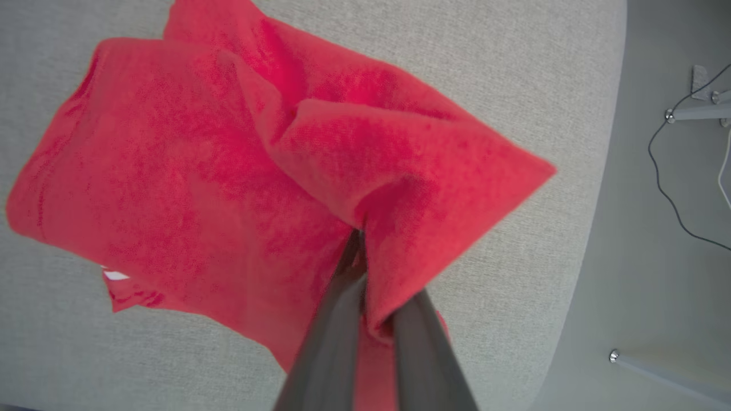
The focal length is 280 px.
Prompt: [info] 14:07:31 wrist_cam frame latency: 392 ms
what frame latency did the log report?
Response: the log reported a frame latency of 392 ms.

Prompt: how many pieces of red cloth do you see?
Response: there's just one.

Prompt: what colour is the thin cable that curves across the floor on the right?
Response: black or very dark

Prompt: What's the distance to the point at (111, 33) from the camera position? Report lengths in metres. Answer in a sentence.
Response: The depth of the point at (111, 33) is 0.156 metres.

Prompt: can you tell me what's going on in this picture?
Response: a gripper at the bottom of the view is holding up part of a crumpled piece of fabric over a light grey textured surface. off to the right there's a plain grey floor with some metal legs or posts and a thin dark cable.

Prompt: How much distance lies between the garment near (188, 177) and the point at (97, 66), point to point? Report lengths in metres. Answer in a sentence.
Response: The garment near (188, 177) and the point at (97, 66) are 0.076 metres apart.

